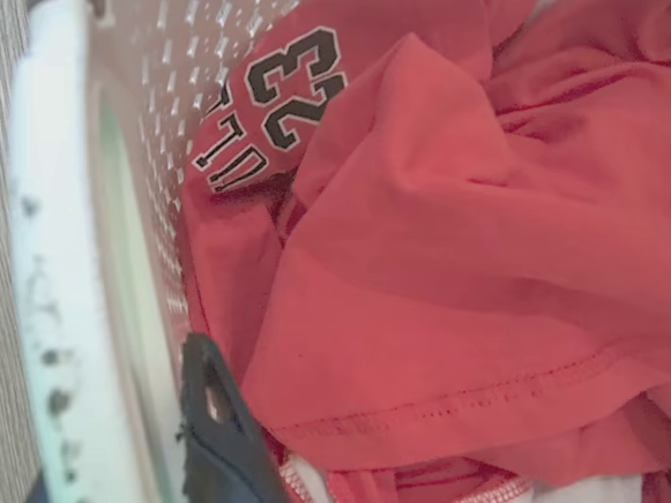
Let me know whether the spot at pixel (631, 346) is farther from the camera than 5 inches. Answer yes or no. yes
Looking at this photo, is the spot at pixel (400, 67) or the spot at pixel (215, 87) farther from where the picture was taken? the spot at pixel (215, 87)
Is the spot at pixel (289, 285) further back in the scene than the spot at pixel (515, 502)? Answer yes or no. no
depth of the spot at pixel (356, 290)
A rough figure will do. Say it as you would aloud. six inches
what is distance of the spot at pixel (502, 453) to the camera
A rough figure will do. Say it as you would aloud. seven inches
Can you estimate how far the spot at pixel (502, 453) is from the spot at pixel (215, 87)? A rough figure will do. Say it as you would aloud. five inches
